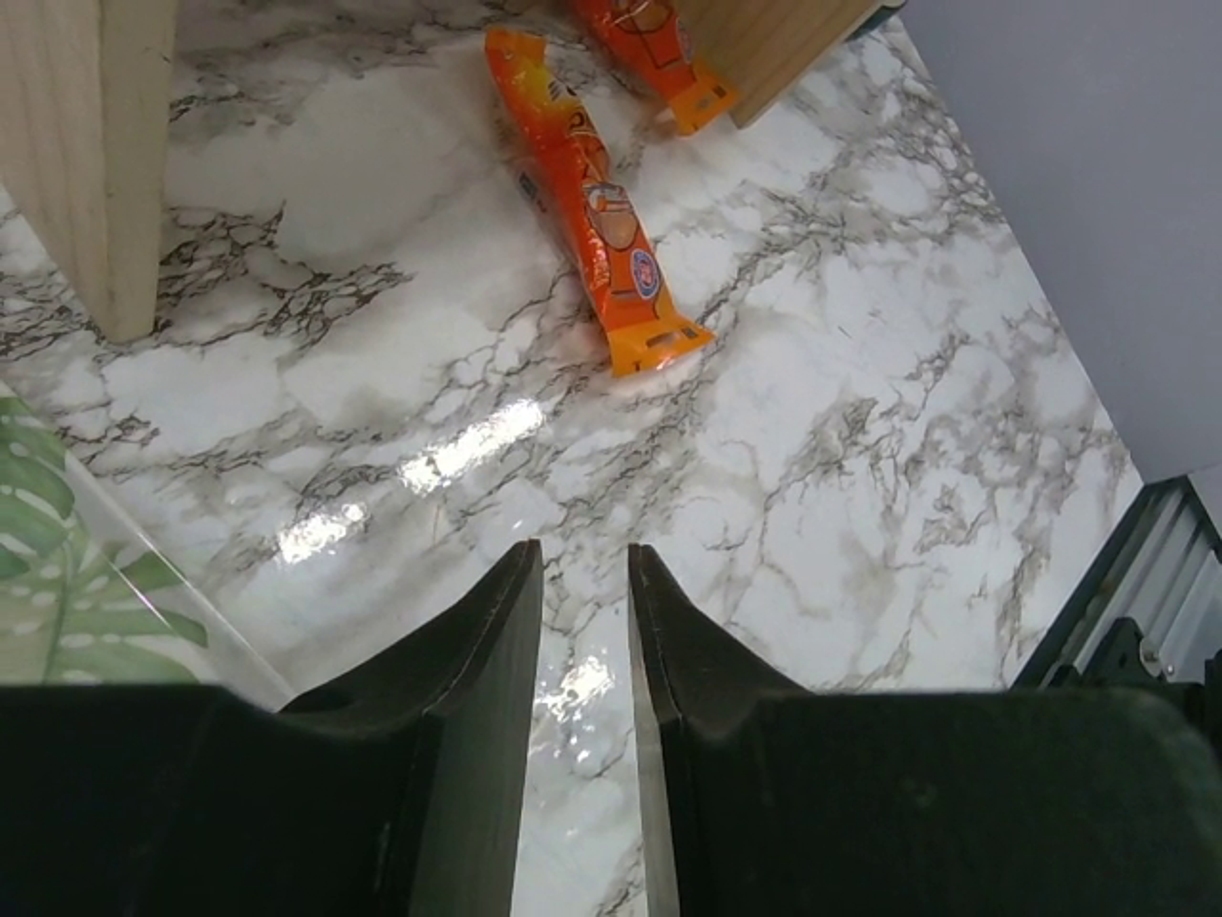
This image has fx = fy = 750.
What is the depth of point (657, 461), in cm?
37.9
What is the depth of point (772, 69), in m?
0.45
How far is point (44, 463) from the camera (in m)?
0.23
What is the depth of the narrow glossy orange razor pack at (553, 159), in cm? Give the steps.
Physical size ≈ 16.9 cm
Endpoints: (485, 39), (668, 362)
Size in pixels = √((668 - 485)² + (362 - 39)²) = 371 px
Distance = focal length · physical size / size in pixels = 750 · 16.9 / 371 = 34.2 cm
